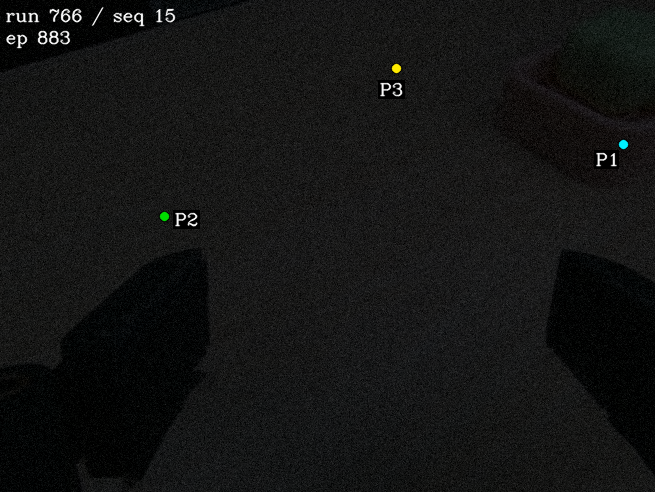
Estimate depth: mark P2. 0.227 m.
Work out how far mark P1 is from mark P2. 0.225 m.
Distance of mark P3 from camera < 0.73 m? Yes.
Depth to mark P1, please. 0.203 m.
